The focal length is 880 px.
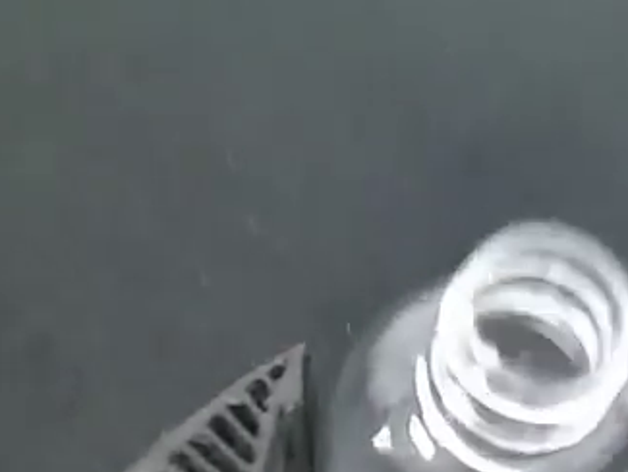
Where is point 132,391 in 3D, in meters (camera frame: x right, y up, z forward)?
(-0.038, -0.033, 0.191)

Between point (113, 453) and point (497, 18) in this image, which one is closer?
point (113, 453)

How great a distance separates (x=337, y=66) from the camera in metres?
0.237

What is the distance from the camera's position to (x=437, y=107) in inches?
8.96

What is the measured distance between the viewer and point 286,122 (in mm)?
227

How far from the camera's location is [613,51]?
0.237 m

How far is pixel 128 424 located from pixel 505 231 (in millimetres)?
95

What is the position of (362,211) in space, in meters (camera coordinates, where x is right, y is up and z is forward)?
(0.012, 0.006, 0.212)

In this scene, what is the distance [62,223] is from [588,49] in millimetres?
145

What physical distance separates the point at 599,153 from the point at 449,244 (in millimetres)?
48

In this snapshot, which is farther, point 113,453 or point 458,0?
point 458,0

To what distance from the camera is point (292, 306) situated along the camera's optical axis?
0.654 ft

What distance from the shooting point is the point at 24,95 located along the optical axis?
235mm

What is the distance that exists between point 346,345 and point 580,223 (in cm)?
6.5

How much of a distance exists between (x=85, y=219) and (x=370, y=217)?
0.067 m

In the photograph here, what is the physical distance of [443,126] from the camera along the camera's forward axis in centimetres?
22.4

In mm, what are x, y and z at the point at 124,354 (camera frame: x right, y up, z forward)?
(-41, -26, 195)

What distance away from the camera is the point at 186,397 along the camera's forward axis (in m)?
0.189

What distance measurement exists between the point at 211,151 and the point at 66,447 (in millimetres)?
79

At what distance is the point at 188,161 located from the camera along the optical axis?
0.729 feet
